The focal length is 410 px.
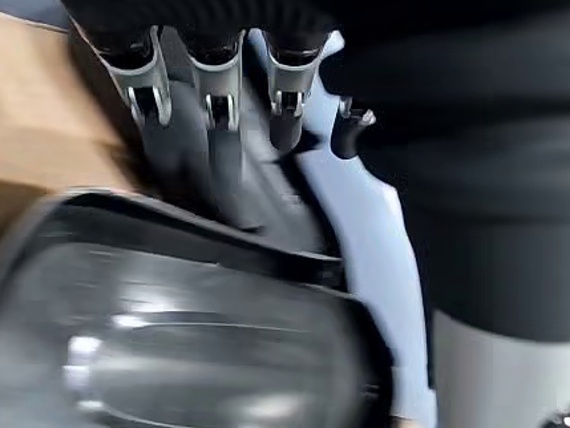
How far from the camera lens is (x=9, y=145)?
0.488 feet

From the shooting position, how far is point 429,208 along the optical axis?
0.065 metres

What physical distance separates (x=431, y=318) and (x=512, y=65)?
44 mm

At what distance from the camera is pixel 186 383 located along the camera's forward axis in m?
0.144

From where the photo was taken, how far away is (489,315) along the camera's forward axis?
6.7 cm

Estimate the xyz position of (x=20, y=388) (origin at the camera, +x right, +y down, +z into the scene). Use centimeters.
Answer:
(-8.0, 5.3, 11.6)

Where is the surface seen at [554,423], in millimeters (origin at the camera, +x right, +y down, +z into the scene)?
(44, 34, 70)

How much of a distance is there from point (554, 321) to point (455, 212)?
2.1 cm

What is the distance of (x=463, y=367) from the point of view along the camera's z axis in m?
0.073

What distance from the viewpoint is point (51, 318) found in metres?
0.128

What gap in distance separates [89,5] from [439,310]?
8.2 centimetres

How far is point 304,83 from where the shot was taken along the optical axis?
0.491 feet

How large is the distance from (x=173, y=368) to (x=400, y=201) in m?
0.110

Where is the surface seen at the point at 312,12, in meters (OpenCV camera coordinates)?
(0.004, -0.030, 0.064)

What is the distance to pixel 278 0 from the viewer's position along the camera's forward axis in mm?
66

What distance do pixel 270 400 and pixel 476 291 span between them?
0.118 m

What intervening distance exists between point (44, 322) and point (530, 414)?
130mm

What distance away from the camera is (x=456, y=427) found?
0.256ft
